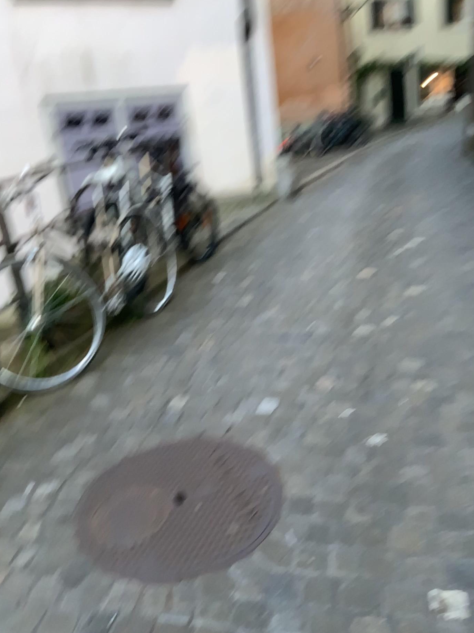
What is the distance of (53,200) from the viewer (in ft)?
9.37

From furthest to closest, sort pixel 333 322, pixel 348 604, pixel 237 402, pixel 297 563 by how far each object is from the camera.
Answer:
1. pixel 333 322
2. pixel 237 402
3. pixel 297 563
4. pixel 348 604

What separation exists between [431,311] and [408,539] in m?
1.88

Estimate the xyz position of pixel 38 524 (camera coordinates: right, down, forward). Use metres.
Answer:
(-0.69, 0.72, 1.94)

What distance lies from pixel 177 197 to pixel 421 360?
105 inches

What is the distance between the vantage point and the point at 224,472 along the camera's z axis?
2114 millimetres

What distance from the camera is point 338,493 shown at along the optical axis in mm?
1913

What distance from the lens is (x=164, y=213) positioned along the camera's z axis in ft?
13.6

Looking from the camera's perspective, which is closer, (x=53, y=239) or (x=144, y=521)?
(x=144, y=521)

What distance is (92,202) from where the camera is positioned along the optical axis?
12.1 feet

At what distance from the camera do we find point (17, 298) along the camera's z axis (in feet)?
9.37

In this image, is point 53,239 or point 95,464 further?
point 53,239

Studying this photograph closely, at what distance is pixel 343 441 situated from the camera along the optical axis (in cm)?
219

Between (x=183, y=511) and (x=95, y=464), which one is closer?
(x=183, y=511)

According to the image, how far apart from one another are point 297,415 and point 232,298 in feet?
5.45

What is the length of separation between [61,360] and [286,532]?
1870mm

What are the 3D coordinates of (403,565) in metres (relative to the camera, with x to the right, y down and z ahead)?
(0.47, 0.71, 1.58)

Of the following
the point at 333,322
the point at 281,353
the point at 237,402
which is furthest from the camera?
the point at 333,322

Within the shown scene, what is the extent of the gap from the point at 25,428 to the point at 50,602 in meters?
1.10

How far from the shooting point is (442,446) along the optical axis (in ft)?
6.83

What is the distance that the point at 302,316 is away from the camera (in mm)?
3468

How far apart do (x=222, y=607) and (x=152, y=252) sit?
2583mm

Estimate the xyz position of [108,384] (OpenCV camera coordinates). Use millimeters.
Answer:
(-685, 359, 2939)
